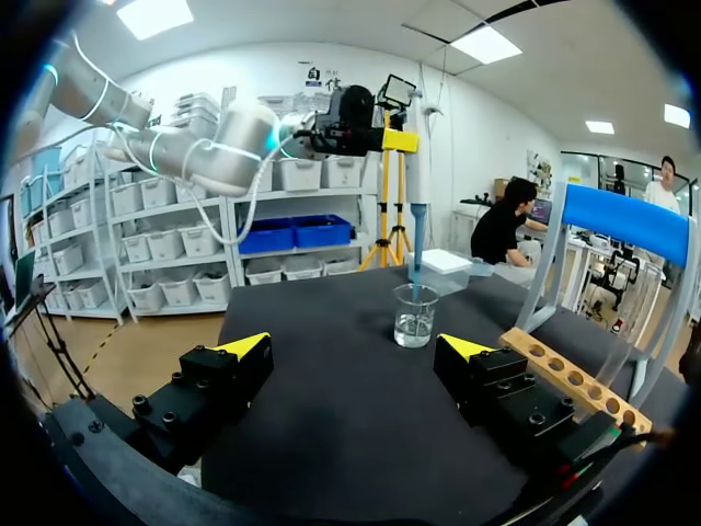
[request] Which one's nearer, the surface at (450, 225) or the surface at (214, 248)?
(a) the surface at (214, 248)
(b) the surface at (450, 225)
[reply] a
[request] How much larger is the depth of the surface at (394, 61) than that of the surface at (365, 404)?
(a) 9.0 ft
(b) 5.6 ft
(c) 3.5 ft
(d) 2.2 ft
[reply] b
[request] Camera-to-surface at (197, 124) range?
(a) 7.0 ft
(b) 3.9 ft
[reply] b
[request] Work out how far the surface at (243, 170) is from the surface at (450, 225).
(a) 4.3 ft
(b) 9.3 ft
[reply] b
[request] What's the camera depth reading for the surface at (456, 149)?
(a) 8.2 ft
(b) 14.5 ft
[reply] a
[request] Calculate the distance from the surface at (214, 248) to the surface at (365, 404).
(a) 3.3 ft
(b) 5.5 ft
(c) 15.2 ft
(d) 9.2 ft
[reply] b
